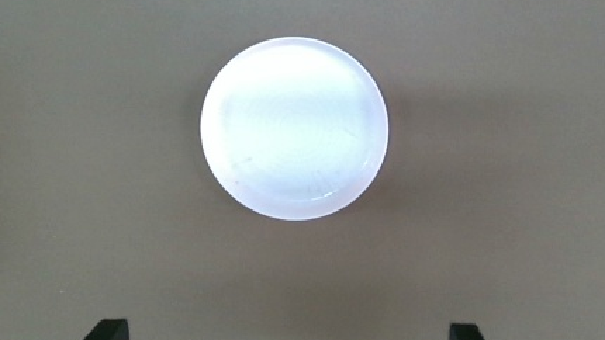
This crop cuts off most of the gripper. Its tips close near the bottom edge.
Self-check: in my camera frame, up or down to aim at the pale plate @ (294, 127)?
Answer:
up
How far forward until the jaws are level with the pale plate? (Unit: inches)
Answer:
around 15.2 inches
